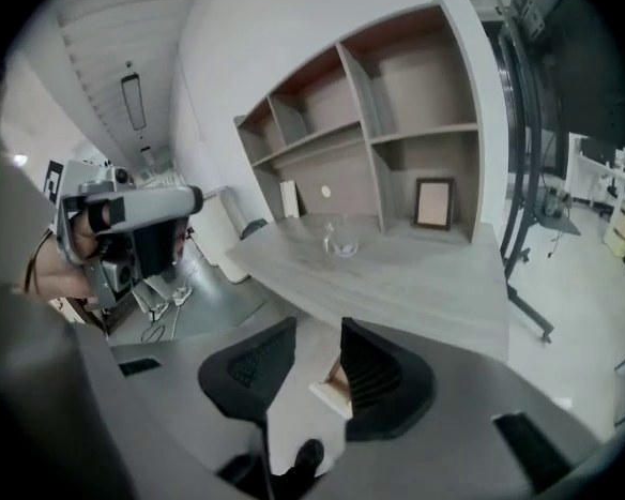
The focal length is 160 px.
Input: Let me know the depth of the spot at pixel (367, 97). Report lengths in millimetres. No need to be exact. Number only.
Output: 309
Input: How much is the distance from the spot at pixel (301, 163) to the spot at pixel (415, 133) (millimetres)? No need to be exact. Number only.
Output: 539
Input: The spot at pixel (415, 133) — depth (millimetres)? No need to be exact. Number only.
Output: 256
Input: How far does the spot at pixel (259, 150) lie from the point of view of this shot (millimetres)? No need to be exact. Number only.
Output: 739
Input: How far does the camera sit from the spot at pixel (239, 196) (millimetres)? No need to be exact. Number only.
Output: 1404
